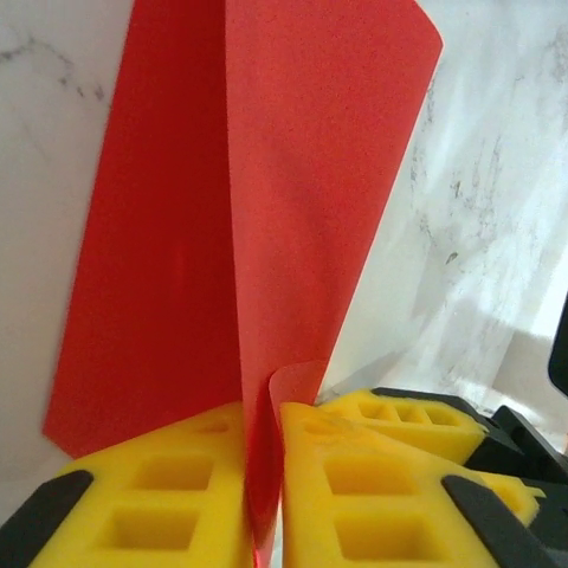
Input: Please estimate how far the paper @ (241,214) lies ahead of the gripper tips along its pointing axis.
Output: 1.2 centimeters
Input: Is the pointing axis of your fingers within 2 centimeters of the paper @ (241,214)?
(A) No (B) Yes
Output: A
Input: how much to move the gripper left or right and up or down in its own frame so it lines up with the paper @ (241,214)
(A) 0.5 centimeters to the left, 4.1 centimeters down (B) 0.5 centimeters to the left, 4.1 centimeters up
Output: B
